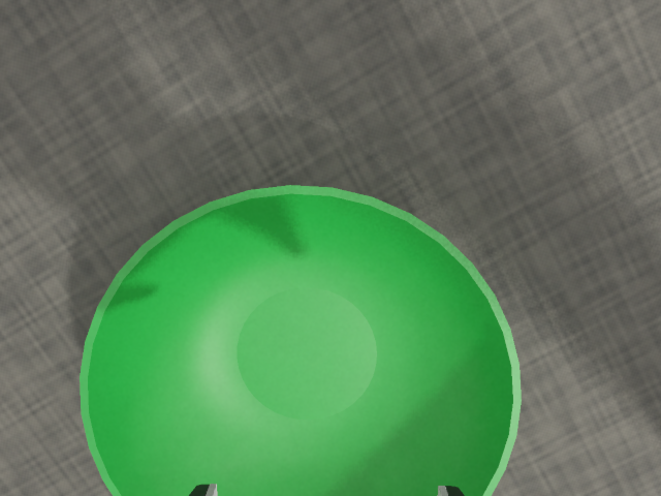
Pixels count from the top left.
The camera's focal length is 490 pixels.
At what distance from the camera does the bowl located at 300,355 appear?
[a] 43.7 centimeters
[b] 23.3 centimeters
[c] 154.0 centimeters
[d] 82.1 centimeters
b

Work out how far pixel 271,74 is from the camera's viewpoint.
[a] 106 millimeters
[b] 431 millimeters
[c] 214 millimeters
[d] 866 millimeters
c

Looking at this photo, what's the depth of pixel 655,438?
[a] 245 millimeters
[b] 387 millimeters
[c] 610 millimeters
a

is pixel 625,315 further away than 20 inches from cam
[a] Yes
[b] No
b

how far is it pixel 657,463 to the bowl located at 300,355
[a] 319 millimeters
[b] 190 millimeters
b

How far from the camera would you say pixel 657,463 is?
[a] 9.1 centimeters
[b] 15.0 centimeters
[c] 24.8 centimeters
c

